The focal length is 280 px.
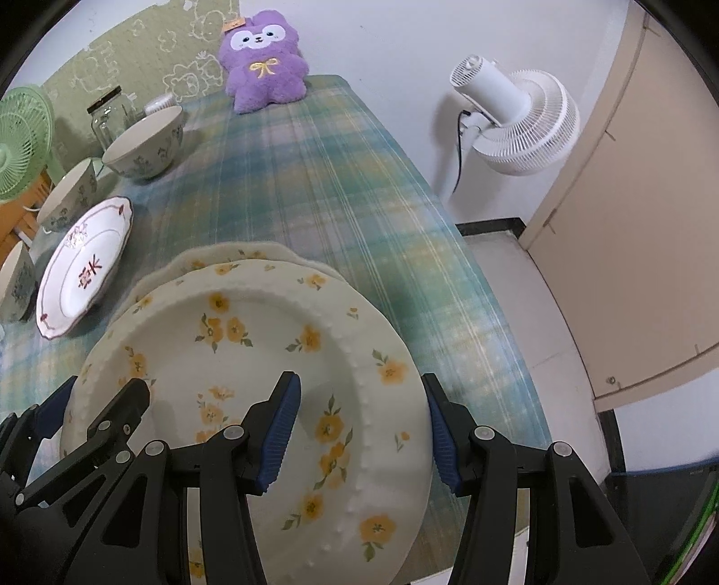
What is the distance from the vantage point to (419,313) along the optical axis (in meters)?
0.186

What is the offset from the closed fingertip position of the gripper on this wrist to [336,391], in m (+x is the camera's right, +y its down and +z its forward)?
(-0.010, -0.001, -0.015)

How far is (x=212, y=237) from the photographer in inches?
8.45

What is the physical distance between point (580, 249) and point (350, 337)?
1.121m

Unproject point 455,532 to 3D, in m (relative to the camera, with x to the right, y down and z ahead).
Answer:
(0.061, 0.138, 0.122)

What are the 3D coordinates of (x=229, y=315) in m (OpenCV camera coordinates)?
(-0.071, 0.004, 0.144)

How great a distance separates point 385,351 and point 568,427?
114.2 cm

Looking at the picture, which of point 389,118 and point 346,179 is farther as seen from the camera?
point 389,118

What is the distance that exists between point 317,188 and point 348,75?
42.2 cm

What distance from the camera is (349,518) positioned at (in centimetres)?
7.6

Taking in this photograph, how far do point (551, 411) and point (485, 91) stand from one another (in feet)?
3.415

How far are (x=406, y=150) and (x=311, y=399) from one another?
73.1cm

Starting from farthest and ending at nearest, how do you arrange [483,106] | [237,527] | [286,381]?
[483,106]
[286,381]
[237,527]

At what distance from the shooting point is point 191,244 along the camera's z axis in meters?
0.212

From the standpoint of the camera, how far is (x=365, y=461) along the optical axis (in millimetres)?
88

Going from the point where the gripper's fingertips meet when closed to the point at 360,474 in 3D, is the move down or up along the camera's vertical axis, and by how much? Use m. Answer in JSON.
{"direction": "down", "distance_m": 0.021}

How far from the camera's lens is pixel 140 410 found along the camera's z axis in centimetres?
10.5

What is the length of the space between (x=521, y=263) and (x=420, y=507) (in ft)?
4.162

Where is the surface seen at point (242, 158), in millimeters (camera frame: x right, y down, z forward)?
(-133, -174, 268)

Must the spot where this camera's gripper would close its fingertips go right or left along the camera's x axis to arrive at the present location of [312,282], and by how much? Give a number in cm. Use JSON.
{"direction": "left", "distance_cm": 2.4}

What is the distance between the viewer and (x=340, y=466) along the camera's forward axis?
9.5 cm

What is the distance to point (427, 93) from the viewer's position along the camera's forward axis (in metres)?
0.501

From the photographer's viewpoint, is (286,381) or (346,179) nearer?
(286,381)

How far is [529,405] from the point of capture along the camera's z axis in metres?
0.158

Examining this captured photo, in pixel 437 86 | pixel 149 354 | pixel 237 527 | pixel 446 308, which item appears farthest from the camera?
pixel 437 86

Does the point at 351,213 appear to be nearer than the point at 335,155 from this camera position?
Yes

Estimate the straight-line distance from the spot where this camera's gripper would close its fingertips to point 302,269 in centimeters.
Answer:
6.8
